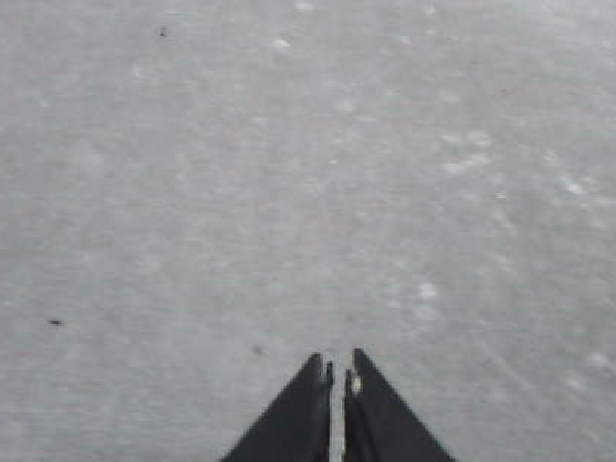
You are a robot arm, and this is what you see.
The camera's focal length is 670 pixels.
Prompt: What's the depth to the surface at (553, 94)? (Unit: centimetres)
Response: 48.6 cm

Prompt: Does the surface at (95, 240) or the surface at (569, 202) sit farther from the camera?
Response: The surface at (569, 202)

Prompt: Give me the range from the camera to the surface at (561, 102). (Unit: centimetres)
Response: 47.7 cm

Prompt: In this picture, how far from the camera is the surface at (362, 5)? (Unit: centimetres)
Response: 54.4 cm

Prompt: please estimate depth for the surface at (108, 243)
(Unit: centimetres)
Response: 28.6 cm

